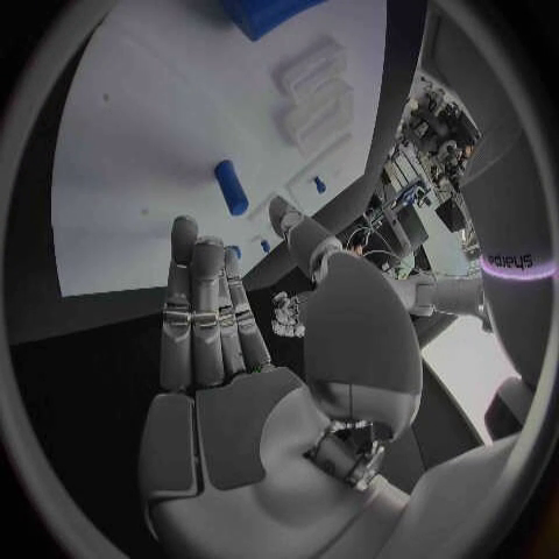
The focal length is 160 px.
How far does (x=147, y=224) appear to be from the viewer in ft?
0.392

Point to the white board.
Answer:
[140, 140]

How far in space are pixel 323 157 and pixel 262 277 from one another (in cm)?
44.5

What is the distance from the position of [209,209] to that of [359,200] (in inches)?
18.86

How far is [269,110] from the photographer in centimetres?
10.1

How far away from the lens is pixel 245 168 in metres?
0.143

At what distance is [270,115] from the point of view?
107 mm

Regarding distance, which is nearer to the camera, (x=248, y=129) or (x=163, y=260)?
(x=248, y=129)

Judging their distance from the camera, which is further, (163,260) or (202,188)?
(163,260)

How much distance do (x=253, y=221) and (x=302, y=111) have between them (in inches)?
5.70

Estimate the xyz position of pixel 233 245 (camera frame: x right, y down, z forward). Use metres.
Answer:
(-0.070, -0.045, 0.251)

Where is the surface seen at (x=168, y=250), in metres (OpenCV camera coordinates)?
(-0.135, -0.028, 0.168)

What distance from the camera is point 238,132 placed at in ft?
0.348

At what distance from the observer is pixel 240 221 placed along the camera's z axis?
0.708 ft

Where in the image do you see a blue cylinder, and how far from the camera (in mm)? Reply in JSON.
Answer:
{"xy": [232, 188], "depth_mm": 110}

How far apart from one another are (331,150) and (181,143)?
18.1 cm

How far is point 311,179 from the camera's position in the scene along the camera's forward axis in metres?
0.211

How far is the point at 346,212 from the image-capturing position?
484 millimetres

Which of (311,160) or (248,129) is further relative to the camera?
(311,160)
